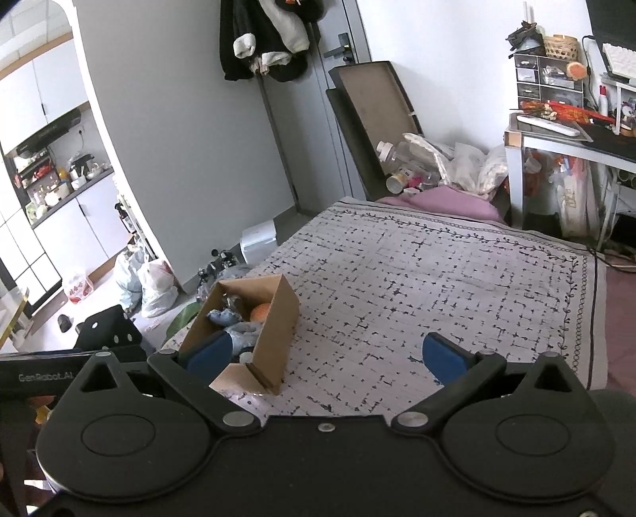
<question>From the viewpoint of this shot, is the box @ (x=274, y=338) under 70 cm away?
(A) Yes
(B) No</question>
<answer>A</answer>
<question>From the viewpoint of this shot, is the surface at (x=386, y=67) under 61 cm away?
(A) Yes
(B) No</question>
<answer>B</answer>
<question>From the viewpoint of this shot, is the surface at (x=348, y=41) under 79 cm away?
(A) Yes
(B) No</question>
<answer>B</answer>
<question>From the viewpoint of this shot, is the surface at (x=427, y=198) under 100 cm away?
(A) No
(B) Yes</question>
<answer>B</answer>
<question>From the viewpoint of this shot, is the surface at (x=396, y=400) under 24 cm away?
(A) Yes
(B) No</question>
<answer>B</answer>
